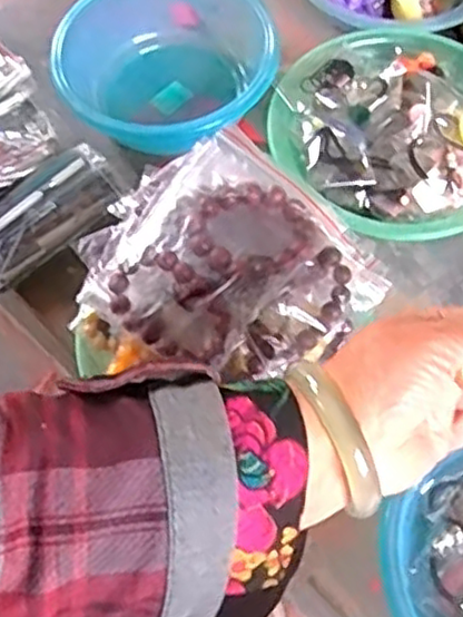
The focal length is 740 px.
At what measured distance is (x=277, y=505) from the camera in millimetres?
316

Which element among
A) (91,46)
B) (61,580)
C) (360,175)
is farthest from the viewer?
(91,46)

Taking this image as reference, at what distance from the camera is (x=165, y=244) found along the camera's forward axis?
51.3cm

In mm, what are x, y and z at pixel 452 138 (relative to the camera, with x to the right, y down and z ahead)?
(200, -154, 667)

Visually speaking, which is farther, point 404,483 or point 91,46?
point 91,46

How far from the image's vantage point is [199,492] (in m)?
0.297

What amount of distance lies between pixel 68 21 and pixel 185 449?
0.583 metres

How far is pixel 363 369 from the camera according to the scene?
0.331m

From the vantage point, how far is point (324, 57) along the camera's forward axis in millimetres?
731

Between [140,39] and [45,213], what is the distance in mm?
244

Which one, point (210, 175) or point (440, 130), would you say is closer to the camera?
point (210, 175)

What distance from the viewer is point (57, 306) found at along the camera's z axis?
2.408ft

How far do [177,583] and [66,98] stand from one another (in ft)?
1.830

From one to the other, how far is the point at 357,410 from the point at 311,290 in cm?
22.0

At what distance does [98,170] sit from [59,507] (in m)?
0.479

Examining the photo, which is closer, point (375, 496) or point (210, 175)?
point (375, 496)

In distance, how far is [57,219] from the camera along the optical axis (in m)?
0.709

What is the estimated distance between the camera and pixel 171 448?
0.300 metres

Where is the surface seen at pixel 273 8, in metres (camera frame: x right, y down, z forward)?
(0.051, -0.369, 0.897)

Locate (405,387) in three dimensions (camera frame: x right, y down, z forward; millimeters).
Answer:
(76, 34, 326)

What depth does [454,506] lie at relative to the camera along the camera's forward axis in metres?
0.593

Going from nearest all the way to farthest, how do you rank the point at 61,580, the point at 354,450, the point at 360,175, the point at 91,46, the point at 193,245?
1. the point at 61,580
2. the point at 354,450
3. the point at 193,245
4. the point at 360,175
5. the point at 91,46

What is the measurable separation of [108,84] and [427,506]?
1.769 feet
